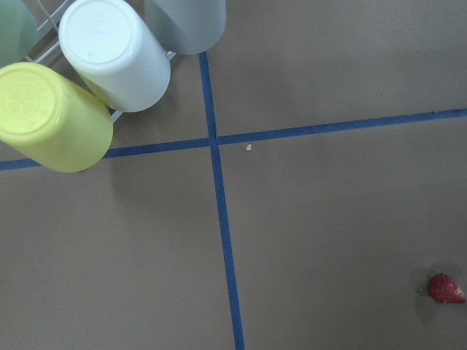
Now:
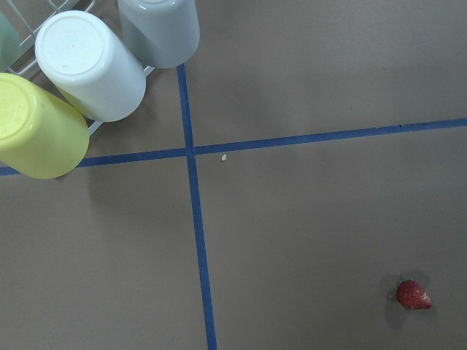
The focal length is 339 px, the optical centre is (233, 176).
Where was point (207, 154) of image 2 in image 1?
[231, 144]
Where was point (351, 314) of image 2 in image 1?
[380, 308]
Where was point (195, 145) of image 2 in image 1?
[218, 135]
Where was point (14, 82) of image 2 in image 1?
[39, 73]
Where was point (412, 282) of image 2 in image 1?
[445, 276]
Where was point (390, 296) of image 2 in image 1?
[420, 290]
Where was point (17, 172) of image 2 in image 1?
[38, 164]
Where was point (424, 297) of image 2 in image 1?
[457, 292]
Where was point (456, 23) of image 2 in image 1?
out of view
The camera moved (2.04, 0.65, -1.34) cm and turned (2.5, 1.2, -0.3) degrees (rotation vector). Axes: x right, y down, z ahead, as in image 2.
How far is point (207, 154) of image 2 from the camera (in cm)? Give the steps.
In image 1: (231, 144)
Lens distortion: small
Without the rotation = (231, 144) rotated by (-2.5, -1.2, 0.3) degrees = (224, 159)
Disparity in x = 224 - 207 = 17 px
Pixels from centre = 224 - 233 = -9 px
Depth = (focal length * move right - pixels from centre * move ahead) / disparity = (339 * 2.04 - (-9) * (-1.34)) / 17 = (691.56 - 12.06) / 17 = 679.5 / 17 = 40.0 cm
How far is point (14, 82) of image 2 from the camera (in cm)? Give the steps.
In image 1: (39, 73)
Lens distortion: small
Without the rotation = (39, 73) rotated by (-2.5, -1.2, 0.3) degrees = (32, 87)
Disparity in x = 32 - 14 = 18 px
Pixels from centre = 32 - 233 = -201 px
Depth = (focal length * move right - pixels from centre * move ahead) / disparity = (339 * 2.04 - (-201) * (-1.34)) / 18 = (691.56 - 269.34) / 18 = 422.22 / 18 = 23.5 cm
